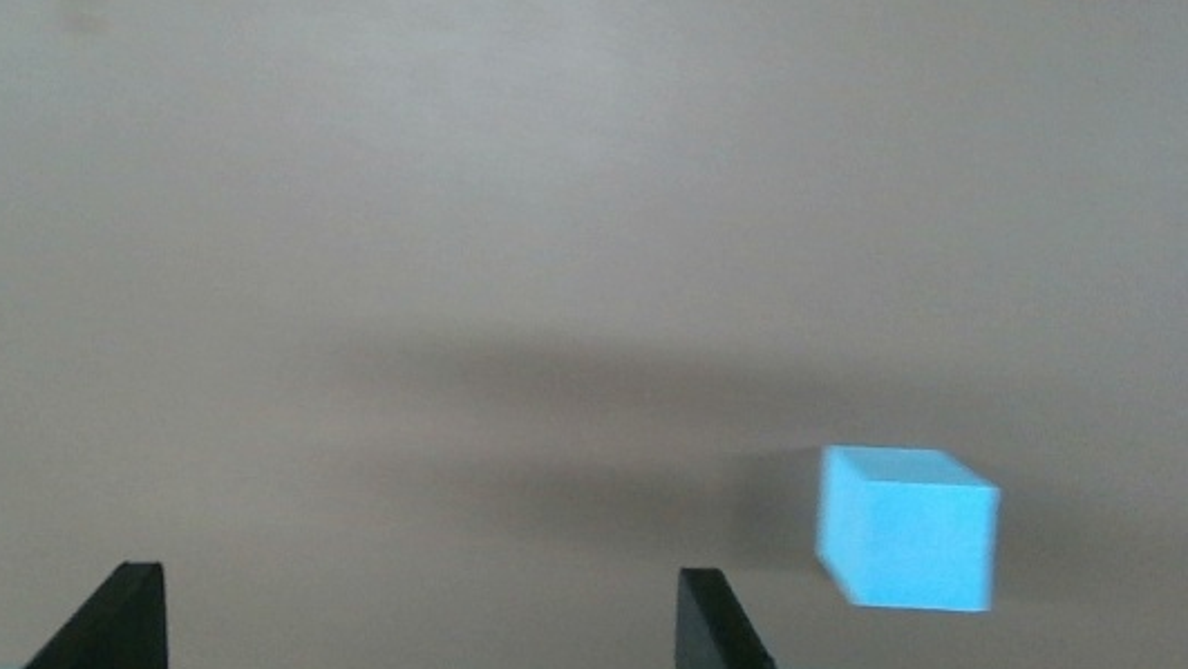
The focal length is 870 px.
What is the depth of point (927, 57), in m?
0.44
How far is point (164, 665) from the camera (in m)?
0.16
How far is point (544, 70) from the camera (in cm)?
45.4
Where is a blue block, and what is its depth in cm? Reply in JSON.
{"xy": [907, 513], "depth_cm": 41.0}
